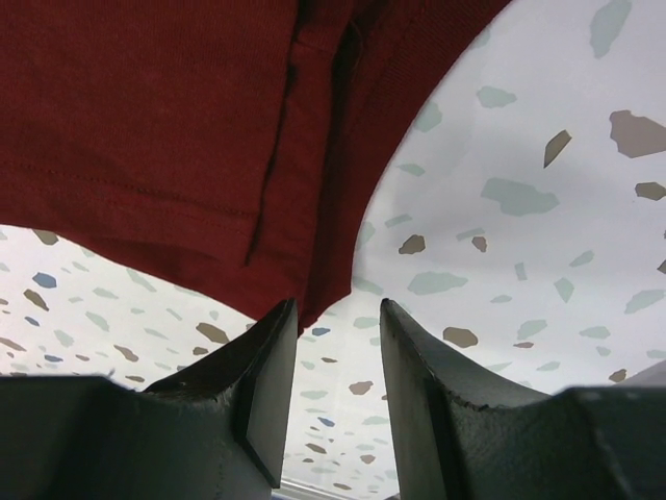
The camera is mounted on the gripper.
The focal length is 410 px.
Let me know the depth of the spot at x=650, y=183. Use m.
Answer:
Depth: 0.130 m.
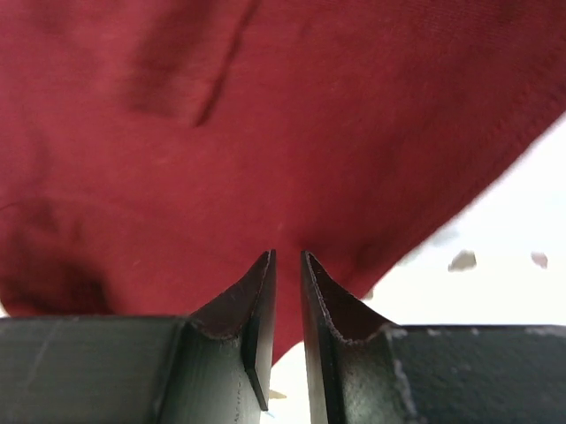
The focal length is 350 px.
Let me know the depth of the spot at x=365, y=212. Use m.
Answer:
Depth: 0.135 m.
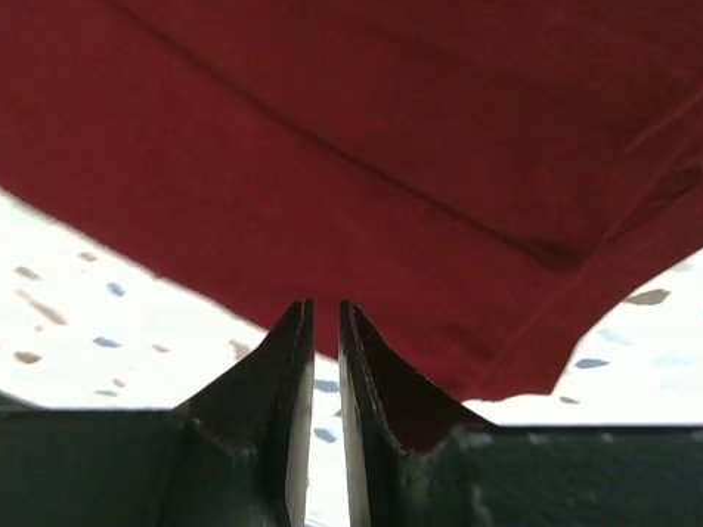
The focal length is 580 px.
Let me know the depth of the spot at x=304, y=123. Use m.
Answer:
Depth: 0.155 m.
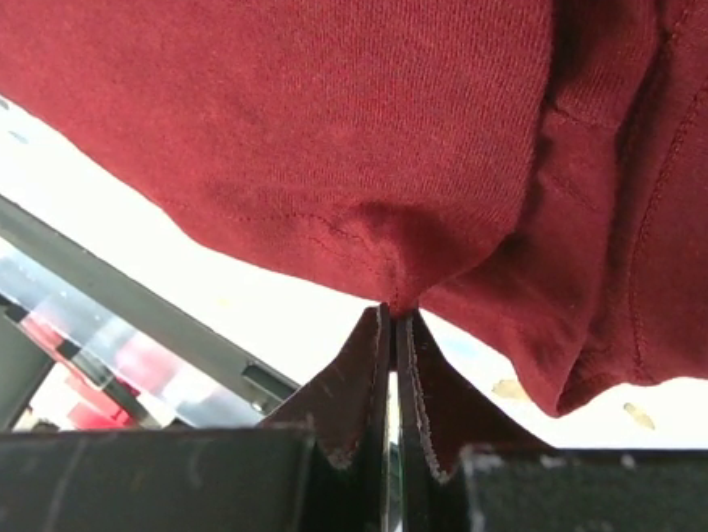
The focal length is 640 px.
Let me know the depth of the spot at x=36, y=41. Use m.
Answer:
Depth: 0.168 m.
